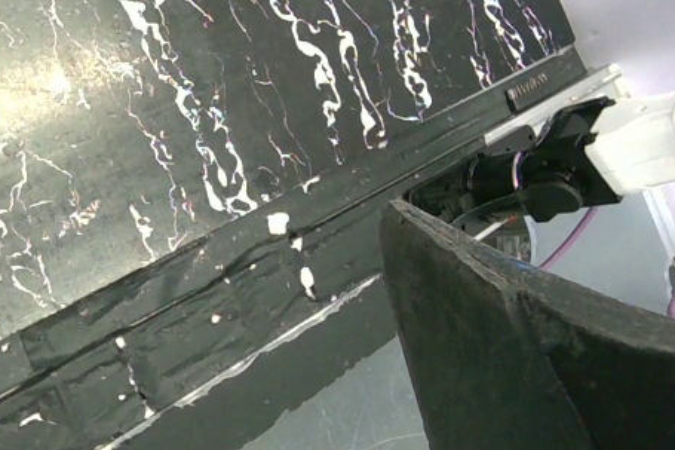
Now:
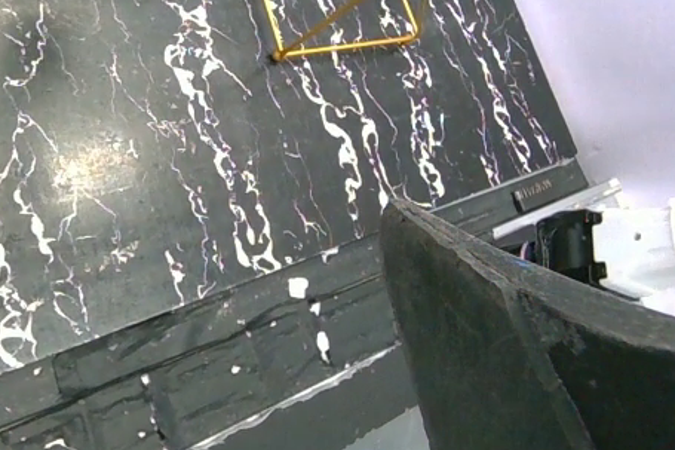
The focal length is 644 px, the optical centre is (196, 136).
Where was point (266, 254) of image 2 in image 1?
[240, 195]
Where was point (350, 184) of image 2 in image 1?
[329, 107]
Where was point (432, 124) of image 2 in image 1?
[416, 28]
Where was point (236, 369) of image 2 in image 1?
[216, 318]
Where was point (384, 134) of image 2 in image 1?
[364, 46]
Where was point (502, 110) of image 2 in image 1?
[493, 3]
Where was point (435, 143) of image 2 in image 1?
[420, 49]
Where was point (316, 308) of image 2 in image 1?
[298, 243]
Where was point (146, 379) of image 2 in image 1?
[121, 341]
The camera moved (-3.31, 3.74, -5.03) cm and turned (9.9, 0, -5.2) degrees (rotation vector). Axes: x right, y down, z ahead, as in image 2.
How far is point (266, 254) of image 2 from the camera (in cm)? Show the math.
In image 1: (240, 195)
Lens distortion: small
With the camera's turn undone = (240, 195) rotated by (-9.9, 0, 5.2) degrees = (231, 314)
Disparity in y = 314 - 254 = 60 px
Pixels from centre = 314 - 136 = 178 px
Depth = (focal length × move down - pixels from centre × move ahead) / disparity = (644 × 3.74 - 178 × (-5.03)) / 60 = (2408.56 - (-895.34)) / 60 = 3303.9 / 60 = 55.1 cm
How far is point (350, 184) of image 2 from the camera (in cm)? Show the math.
In image 1: (329, 107)
Lens distortion: small
With the camera's turn undone = (329, 107) rotated by (-9.9, 0, 5.2) degrees = (327, 231)
Disparity in y = 231 - 184 = 47 px
Pixels from centre = 231 - 136 = 95 px
Depth = (focal length × move down - pixels from centre × move ahead) / disparity = (644 × 3.74 - 95 × (-5.03)) / 47 = (2408.56 - (-477.85)) / 47 = 2886.41 / 47 = 61.4 cm
